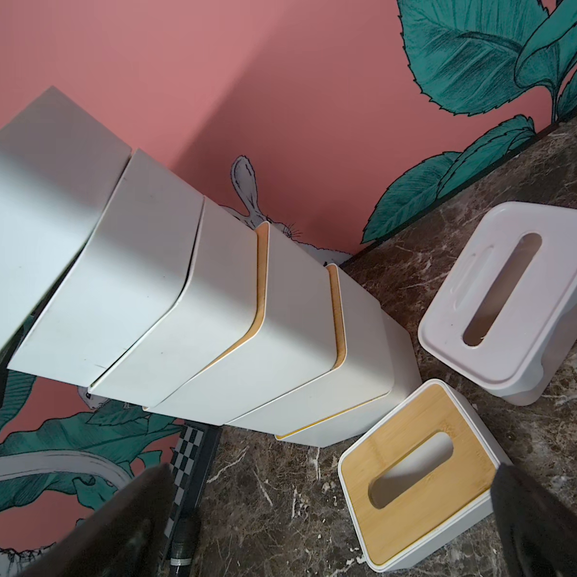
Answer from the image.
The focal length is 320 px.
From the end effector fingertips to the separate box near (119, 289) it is 18.4 cm.
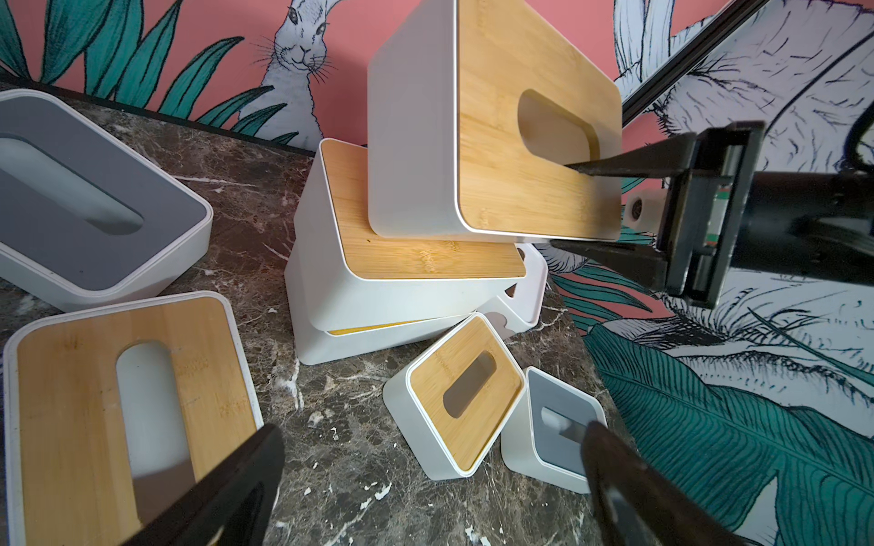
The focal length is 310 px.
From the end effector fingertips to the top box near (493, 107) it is 14.3 cm.
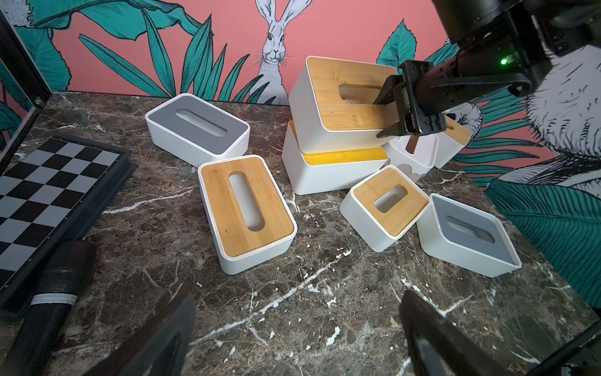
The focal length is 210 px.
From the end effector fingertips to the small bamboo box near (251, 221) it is 25.7 cm.
